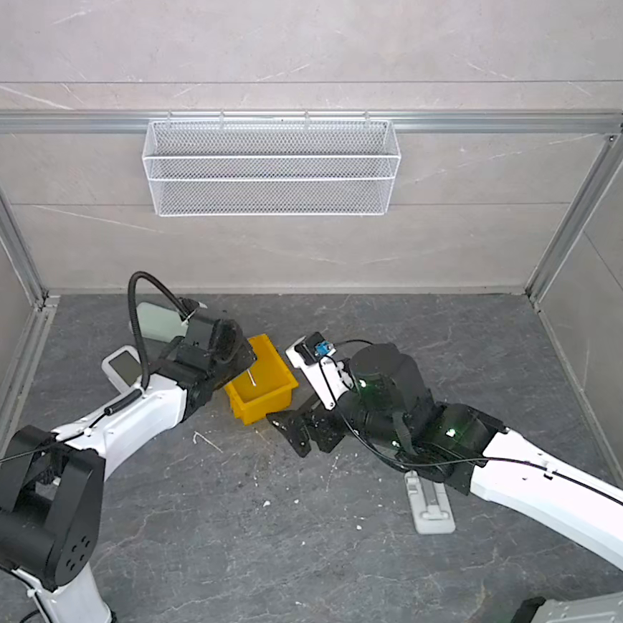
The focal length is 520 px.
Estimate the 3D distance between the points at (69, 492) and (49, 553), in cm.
5.8
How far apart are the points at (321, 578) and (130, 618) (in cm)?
29.9
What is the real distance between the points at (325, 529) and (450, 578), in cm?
21.1
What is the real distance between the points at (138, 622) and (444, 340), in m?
0.810
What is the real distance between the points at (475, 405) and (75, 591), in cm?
80.2
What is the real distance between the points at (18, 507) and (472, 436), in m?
0.448
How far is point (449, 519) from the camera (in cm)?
87.8
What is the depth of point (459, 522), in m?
0.888
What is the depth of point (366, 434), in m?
0.619
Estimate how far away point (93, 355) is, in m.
1.124
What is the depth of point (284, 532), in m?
0.877
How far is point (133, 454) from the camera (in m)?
0.584
